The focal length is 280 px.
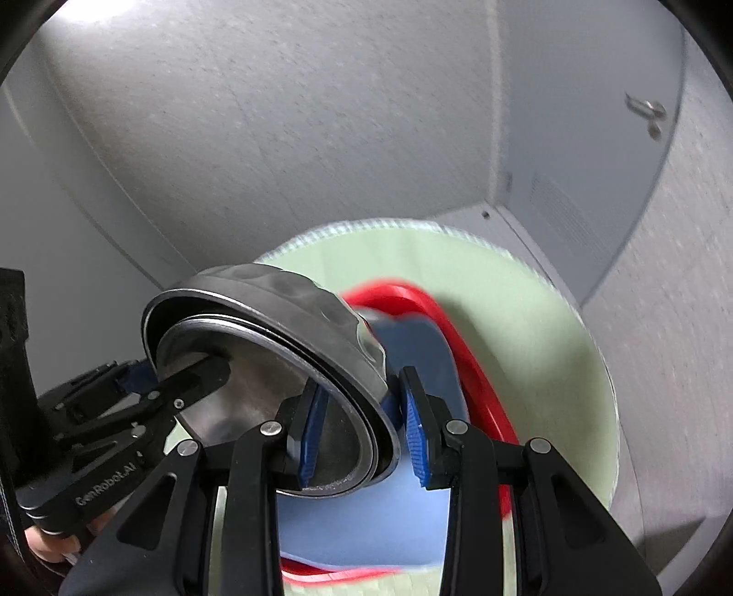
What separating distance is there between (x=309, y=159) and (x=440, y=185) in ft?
2.390

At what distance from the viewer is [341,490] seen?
126mm

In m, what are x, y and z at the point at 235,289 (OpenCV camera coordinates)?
(-0.043, -0.005, 0.089)

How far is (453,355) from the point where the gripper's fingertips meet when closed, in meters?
0.085

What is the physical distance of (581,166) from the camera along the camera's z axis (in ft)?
2.412

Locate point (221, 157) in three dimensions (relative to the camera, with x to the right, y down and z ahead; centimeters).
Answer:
(-60.1, -62.8, 96.7)

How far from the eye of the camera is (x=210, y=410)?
0.147 meters

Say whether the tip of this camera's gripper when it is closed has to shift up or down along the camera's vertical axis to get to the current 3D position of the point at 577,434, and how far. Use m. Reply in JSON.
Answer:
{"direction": "down", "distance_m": 0.084}

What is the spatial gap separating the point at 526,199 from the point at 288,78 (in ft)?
4.217

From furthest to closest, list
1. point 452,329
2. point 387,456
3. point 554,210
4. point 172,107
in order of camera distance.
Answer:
point 554,210, point 172,107, point 452,329, point 387,456

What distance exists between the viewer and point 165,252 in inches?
46.37

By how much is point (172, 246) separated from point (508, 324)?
1.553 m

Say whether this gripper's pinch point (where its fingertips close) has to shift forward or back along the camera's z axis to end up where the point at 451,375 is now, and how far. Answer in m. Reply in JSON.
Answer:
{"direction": "forward", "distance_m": 0.046}

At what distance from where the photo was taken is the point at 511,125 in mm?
1050

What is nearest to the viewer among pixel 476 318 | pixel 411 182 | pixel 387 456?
pixel 387 456

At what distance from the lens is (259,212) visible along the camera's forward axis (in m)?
1.266

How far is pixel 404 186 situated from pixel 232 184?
0.857 metres

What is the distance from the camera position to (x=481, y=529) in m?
0.041

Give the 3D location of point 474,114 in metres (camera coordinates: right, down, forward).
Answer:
(0.555, -0.936, 1.073)

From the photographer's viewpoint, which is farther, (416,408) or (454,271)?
(454,271)

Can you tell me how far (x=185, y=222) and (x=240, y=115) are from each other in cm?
60.5

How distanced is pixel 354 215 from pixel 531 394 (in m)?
1.363

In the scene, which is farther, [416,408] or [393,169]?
[393,169]

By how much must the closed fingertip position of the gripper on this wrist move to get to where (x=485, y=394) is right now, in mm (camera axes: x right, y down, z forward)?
(81, 24, 37)

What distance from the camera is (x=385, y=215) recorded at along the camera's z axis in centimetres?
149.8

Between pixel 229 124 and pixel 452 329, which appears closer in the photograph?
pixel 452 329

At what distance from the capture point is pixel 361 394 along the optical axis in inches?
3.91
